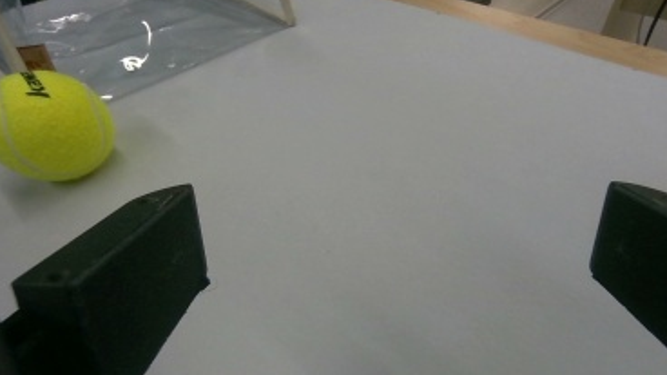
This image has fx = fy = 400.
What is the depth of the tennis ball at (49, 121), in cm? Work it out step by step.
Actual size ≈ 6.3 cm
Endpoints: (49, 73), (49, 180)
Size in the image = 180 - 73 = 107 px
Depth = focal length × actual size / size in the image = 400 × 6.3 / 107 = 23.6 cm
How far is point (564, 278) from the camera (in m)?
0.200
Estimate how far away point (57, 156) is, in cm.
22.9
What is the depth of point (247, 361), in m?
0.176
